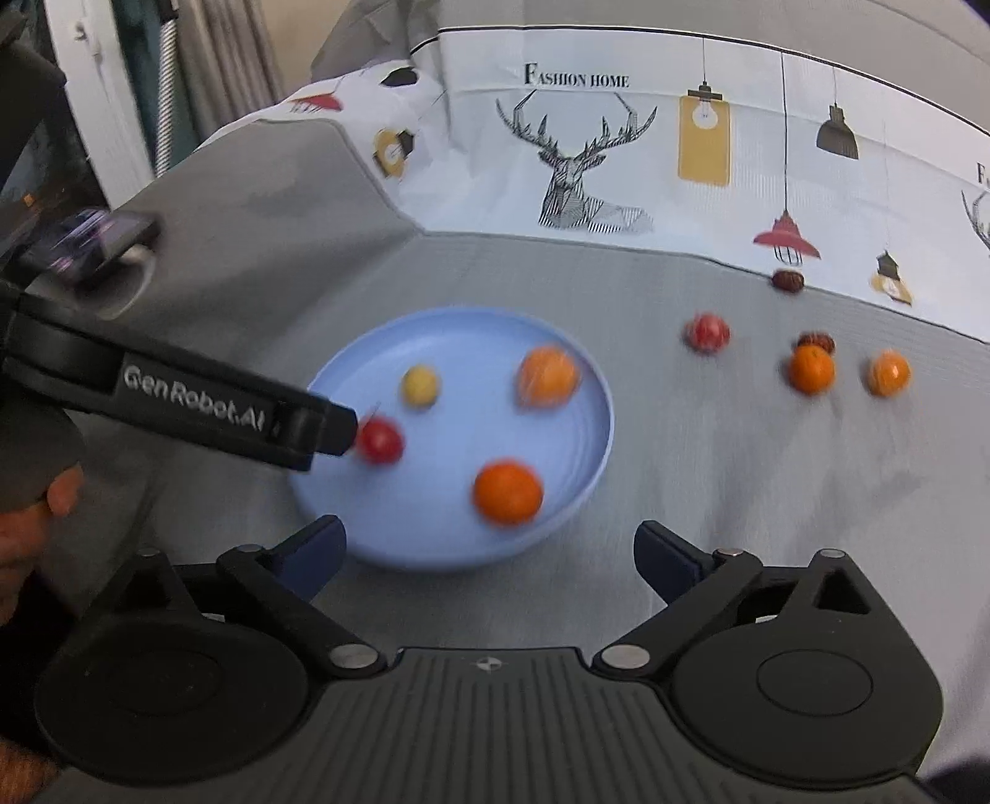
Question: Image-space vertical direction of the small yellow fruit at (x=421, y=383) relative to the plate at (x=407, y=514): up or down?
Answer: up

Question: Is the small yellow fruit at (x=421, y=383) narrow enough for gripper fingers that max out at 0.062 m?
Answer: yes

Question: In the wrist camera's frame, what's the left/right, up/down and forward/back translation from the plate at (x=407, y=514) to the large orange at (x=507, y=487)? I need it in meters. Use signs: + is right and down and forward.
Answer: [+0.055, -0.019, -0.018]

